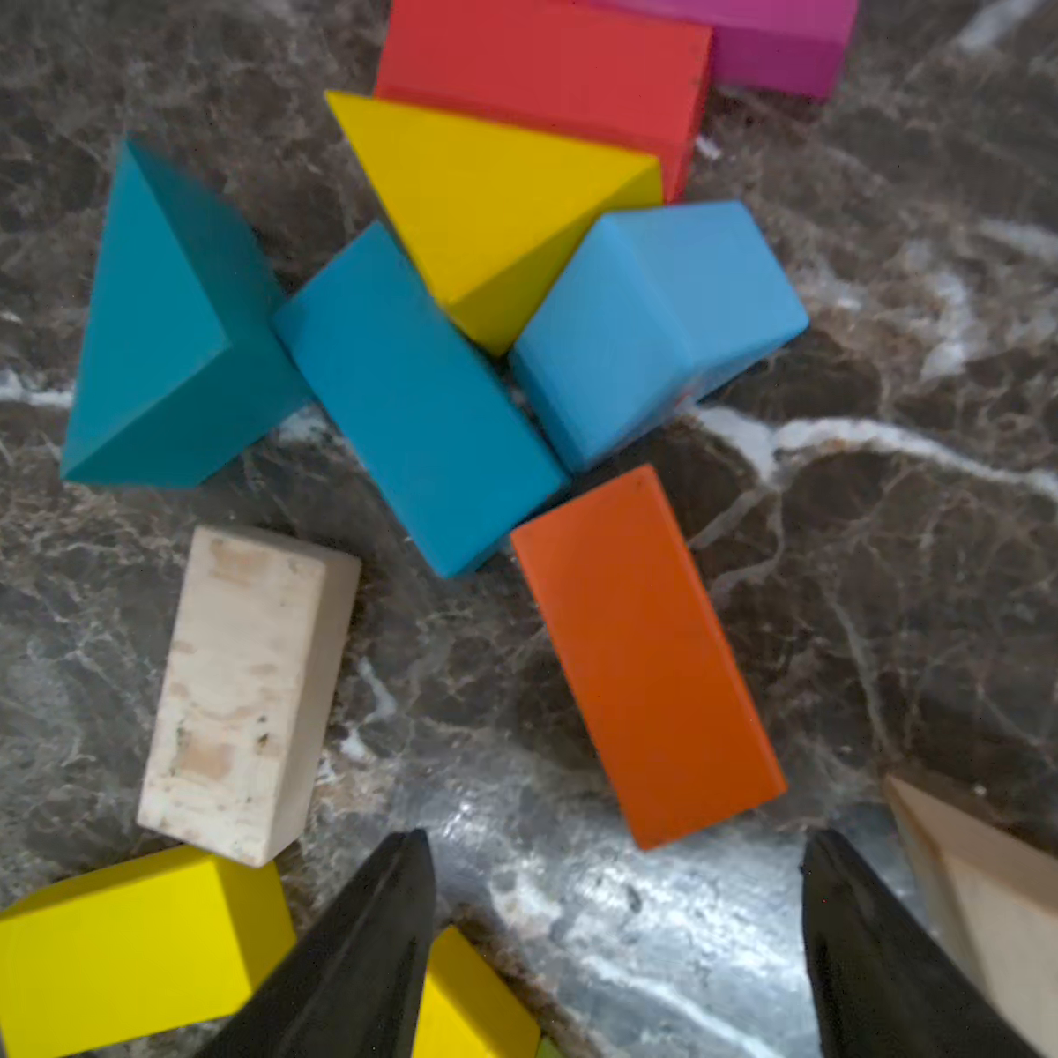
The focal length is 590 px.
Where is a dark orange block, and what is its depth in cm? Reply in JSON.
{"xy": [608, 563], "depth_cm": 10.6}
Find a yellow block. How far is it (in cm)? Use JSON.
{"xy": [137, 949], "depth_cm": 12.1}
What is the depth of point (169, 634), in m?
0.135
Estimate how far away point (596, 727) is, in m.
0.107
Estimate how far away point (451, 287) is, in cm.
9.5
